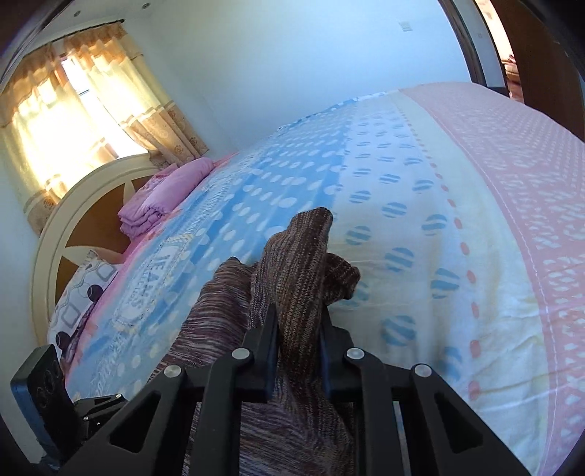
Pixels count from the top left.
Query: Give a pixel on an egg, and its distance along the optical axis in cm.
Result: I don't see an egg.
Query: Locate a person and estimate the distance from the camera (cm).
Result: I can't find the person in this picture.
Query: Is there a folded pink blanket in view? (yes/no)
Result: Yes
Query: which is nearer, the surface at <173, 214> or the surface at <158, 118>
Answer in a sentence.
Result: In the depth comparison of the surface at <173, 214> and the surface at <158, 118>, the closer one is the surface at <173, 214>.
